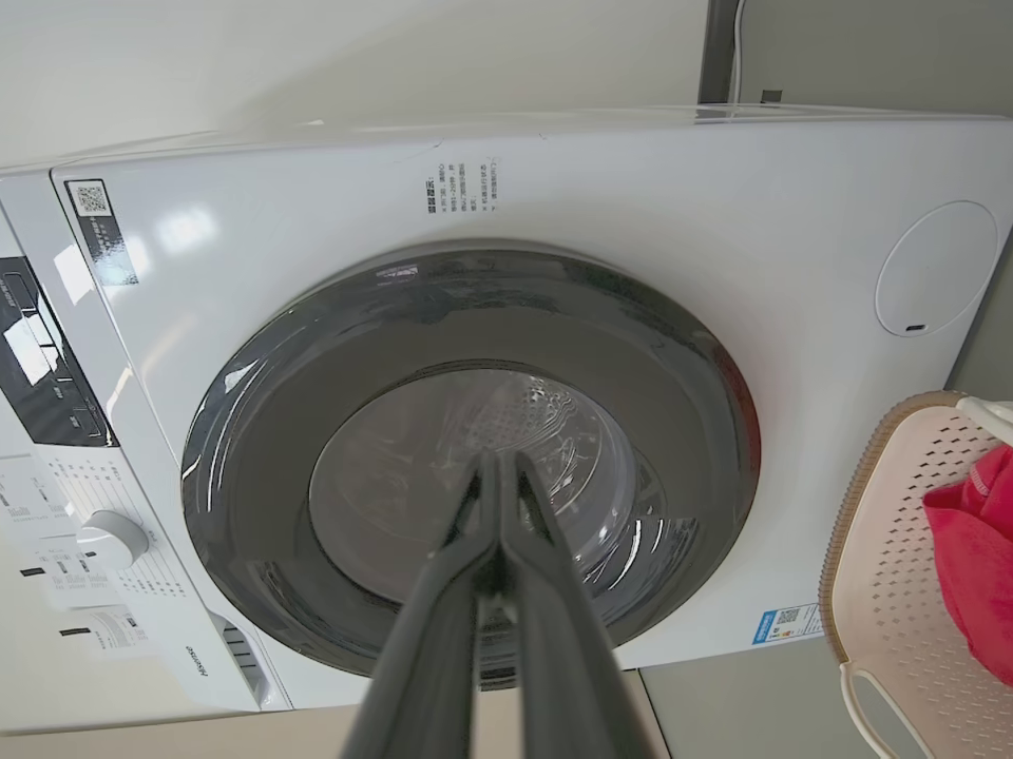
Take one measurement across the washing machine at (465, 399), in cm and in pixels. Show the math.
Physical span ≈ 76.2 cm
Opposite edges: (33, 443), (958, 350)
Span in the image = √((958 - 33)² + (443 - 350)²) = 930 px
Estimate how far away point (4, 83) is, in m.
0.613
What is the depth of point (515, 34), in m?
0.653
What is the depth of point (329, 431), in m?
0.375
